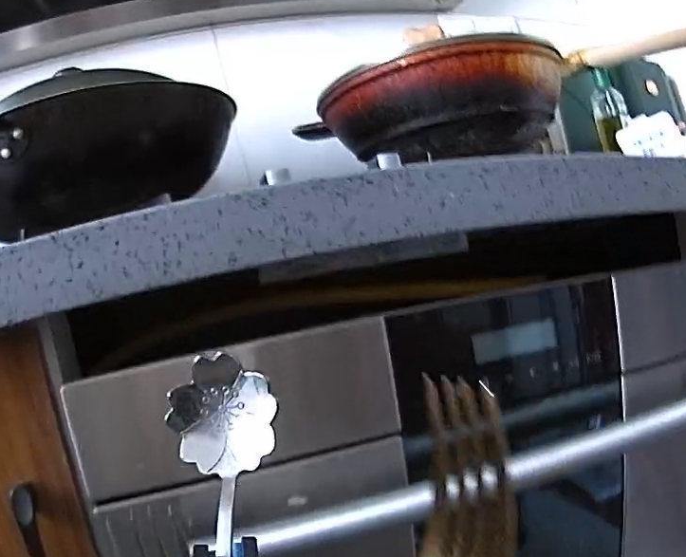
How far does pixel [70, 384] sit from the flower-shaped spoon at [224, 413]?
around 21.8cm
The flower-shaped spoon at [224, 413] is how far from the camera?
around 13.2cm
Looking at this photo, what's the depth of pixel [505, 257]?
around 49.9cm
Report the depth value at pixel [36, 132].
around 46.1cm
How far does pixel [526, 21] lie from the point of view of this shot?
around 108.5cm
